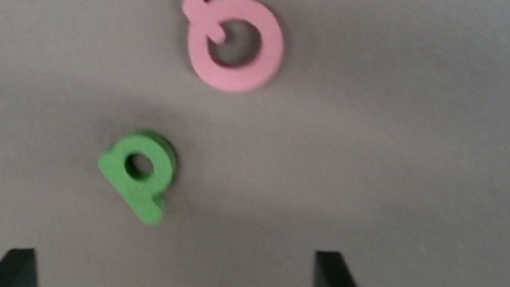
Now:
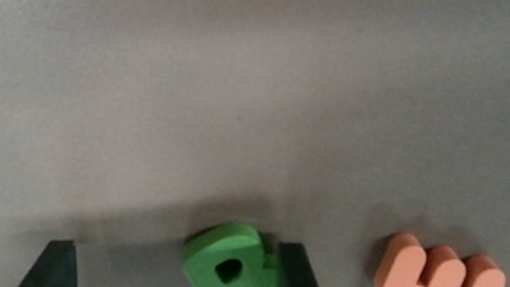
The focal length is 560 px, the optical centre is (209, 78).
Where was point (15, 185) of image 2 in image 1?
out of view
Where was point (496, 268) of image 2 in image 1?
out of view
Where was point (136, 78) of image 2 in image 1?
out of view
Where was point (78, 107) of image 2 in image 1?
out of view
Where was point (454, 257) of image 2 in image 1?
out of view
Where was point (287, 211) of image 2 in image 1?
out of view
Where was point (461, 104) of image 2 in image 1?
out of view
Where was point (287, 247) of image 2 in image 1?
on the gripper
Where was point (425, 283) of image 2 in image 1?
out of view
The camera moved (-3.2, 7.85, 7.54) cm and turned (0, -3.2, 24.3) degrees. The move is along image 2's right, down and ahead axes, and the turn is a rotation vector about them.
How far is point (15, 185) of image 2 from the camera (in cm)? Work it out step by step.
Same point in image 1: out of view, so can't triangulate
Depth ≈ 15.7 cm
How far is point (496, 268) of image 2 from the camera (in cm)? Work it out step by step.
Same point in image 1: out of view, so can't triangulate
Depth ≈ 15.2 cm
